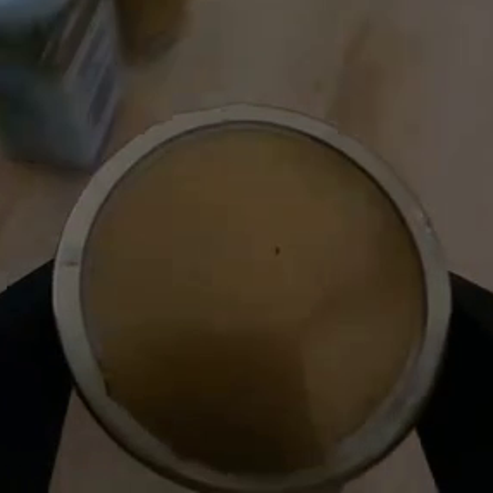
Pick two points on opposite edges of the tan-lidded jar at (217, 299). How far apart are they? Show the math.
Actual size ≈ 5.8 cm
Endpoints: (54, 299), (450, 299)
Size in pixels = 450 - 54 = 396 px
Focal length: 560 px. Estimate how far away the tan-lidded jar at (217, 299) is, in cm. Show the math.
Distance = focal length · actual size / size in pixels = 560 · 5.8 / 396 = 8.2 cm
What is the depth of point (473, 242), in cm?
22.4
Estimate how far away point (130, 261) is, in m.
0.084
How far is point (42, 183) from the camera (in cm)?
23.2
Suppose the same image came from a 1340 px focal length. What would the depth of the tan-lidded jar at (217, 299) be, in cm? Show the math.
Distance = focal length · actual size / size in pixels = 1340 · 5.8 / 396 = 19.6 cm
